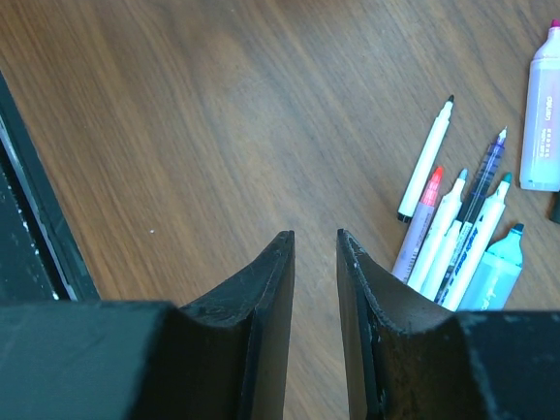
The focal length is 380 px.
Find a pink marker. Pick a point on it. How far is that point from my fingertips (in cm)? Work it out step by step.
Where the fingertips would meet: pixel (314, 239), depth: about 14.9 cm
Pink marker: pixel (546, 110), depth: about 22.5 cm
Ahead = object depth - fingertip depth = 22.5 - 14.9 = 7.6 cm
Right of the fingertips: about 13.8 cm
Down from the fingertips: about -6.7 cm
Distance = sqrt(ahead^2 + right^2 + down^2) = sqrt(7.6^2 + 13.8^2 + (-6.7)^2) = 17.1 cm
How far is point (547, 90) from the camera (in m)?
0.225
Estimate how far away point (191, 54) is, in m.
0.288
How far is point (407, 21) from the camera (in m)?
0.254
